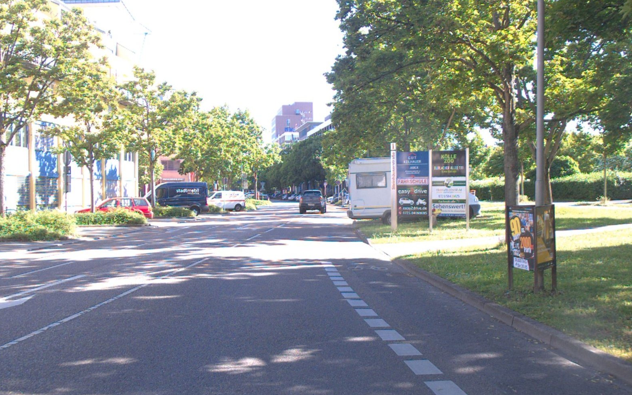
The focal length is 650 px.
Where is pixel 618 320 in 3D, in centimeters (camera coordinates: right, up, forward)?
(353, -137, 765)

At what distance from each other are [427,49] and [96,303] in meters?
9.61

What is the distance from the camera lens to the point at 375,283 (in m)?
11.6

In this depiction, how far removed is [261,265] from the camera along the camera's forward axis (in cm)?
1436

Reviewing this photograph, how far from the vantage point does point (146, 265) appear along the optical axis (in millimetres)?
14898

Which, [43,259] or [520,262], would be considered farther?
[43,259]

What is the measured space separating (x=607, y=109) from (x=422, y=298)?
427 centimetres

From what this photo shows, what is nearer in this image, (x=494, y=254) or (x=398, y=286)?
(x=398, y=286)

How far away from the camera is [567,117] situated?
16.3 meters

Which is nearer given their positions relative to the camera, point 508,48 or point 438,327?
point 438,327

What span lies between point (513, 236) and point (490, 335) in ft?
9.08

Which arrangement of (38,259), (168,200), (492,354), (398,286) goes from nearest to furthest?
(492,354) < (398,286) < (38,259) < (168,200)

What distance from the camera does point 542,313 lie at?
7.98 meters

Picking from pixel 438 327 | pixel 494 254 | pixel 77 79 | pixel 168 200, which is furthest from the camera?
pixel 168 200

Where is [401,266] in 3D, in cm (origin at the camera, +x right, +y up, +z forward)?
(191, -146, 1455)

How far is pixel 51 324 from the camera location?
26.0 ft

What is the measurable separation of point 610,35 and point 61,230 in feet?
69.4

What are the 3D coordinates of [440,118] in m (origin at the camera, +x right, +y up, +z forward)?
(4.94, 2.99, 25.80)

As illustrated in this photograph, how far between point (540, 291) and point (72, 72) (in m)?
21.0

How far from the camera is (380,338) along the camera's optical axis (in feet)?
23.7

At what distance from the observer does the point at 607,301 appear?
8611mm

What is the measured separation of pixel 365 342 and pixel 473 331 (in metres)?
1.40

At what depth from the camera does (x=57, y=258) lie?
58.2 ft
